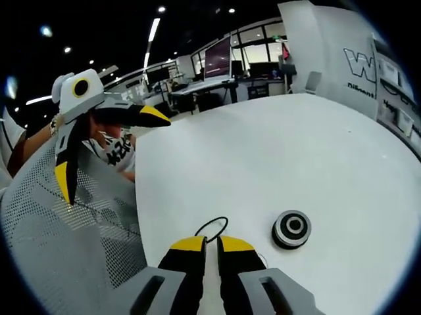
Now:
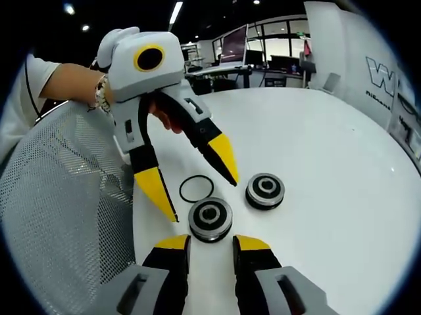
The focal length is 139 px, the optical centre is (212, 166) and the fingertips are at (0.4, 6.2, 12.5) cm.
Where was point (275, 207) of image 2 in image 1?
[302, 244]
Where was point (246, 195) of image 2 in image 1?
[272, 235]
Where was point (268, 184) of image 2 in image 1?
[295, 223]
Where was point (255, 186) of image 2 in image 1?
[283, 227]
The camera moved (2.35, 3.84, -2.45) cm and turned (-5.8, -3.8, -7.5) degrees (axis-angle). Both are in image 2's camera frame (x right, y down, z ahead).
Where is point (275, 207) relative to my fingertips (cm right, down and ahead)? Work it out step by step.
Same point in image 1: (302, 244)
Lens distortion: too large to triangulate
Depth by eye ≈ 13.1 cm
Right of the camera ≈ 6.7 cm
Down from the camera ≈ 4.2 cm
From the fingertips = (right, down, depth) - fingertips = (6.7, 4.2, 13.1) - (0.4, 6.2, 12.5) = (6.3, -2.0, 0.6) cm
Is that point where the fingertips would close? no
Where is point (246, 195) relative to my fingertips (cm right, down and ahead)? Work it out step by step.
Same point in image 1: (272, 235)
Lens distortion: too large to triangulate
Depth by eye ≈ 14.7 cm
Right of the camera ≈ 3.7 cm
Down from the camera ≈ 3.2 cm
From the fingertips = (right, down, depth) - fingertips = (3.7, 3.2, 14.7) - (0.4, 6.2, 12.5) = (3.3, -3.0, 2.2) cm
Is that point where the fingertips would close? no
